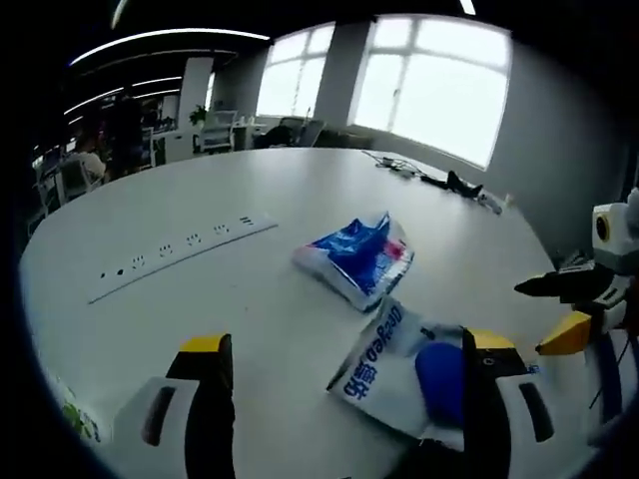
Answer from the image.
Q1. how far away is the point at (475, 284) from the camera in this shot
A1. It's 25.6 cm away.

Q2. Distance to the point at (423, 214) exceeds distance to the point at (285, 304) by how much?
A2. Estimated 27.4 cm.

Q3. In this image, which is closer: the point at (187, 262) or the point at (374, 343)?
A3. The point at (374, 343) is nearer.

